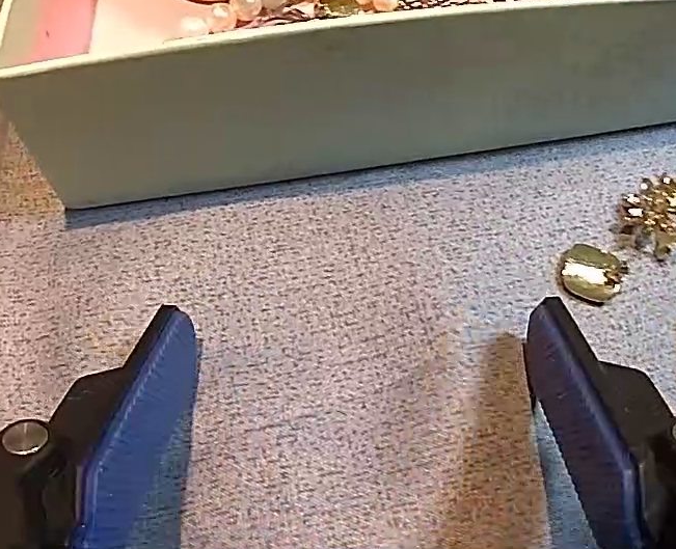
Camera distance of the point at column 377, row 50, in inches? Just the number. 4.6
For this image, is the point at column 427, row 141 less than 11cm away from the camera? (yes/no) no
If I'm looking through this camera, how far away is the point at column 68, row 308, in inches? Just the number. 5.4
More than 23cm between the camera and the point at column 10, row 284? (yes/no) no
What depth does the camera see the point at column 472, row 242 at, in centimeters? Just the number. 14.5
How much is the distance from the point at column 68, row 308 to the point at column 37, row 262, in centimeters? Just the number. 1.6
